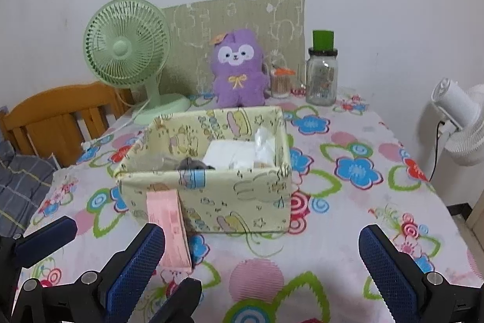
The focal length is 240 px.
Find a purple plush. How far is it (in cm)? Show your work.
Location: (240, 83)
Endpoints: (211, 71), (262, 65)
Apparent span = sqrt((262 - 211)^2 + (71 - 65)^2) = 51 px
Real span: about 12.7 cm
Depth = focal length * real span / apparent span = 240 * 12.7 / 51 = 59.8 cm
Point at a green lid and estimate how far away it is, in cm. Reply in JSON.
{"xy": [322, 37], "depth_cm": 49.1}
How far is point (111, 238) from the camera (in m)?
0.27
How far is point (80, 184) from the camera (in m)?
0.37
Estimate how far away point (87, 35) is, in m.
0.38
